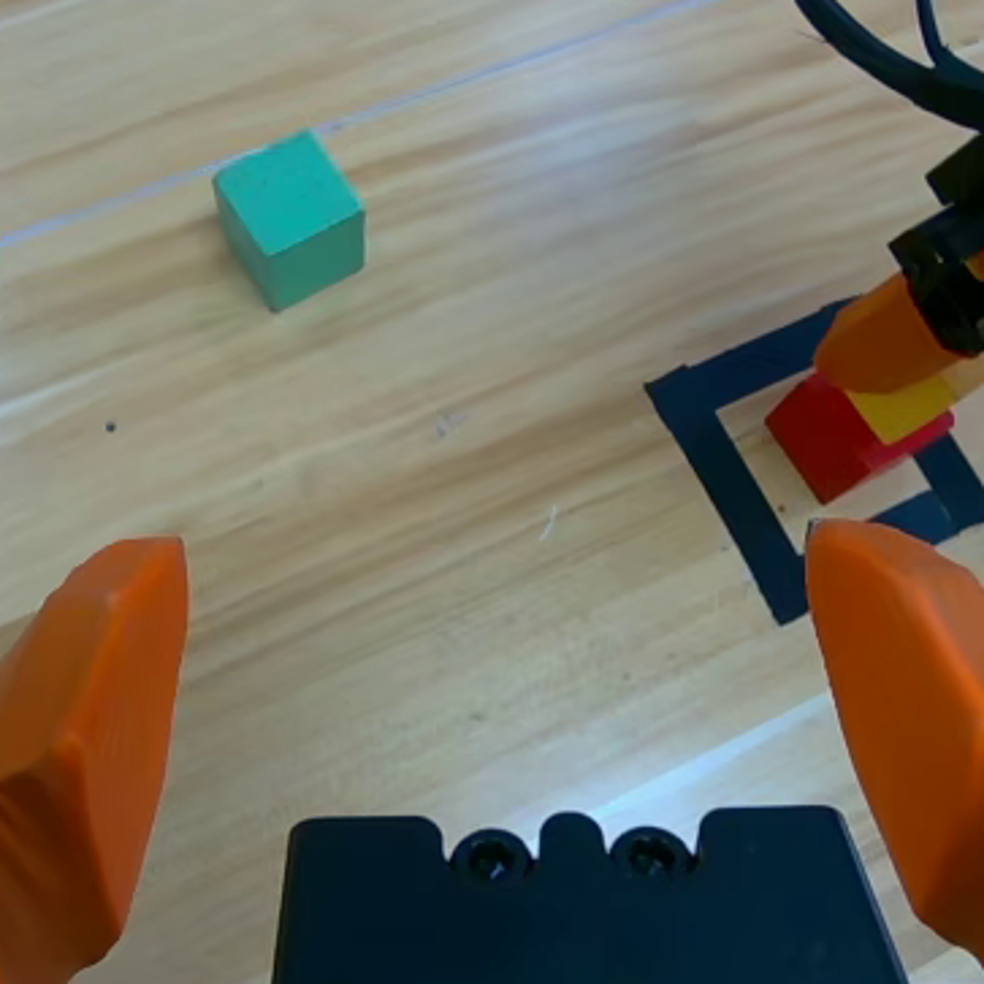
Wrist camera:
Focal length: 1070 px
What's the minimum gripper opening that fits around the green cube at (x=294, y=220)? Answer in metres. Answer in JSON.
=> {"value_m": 0.052}
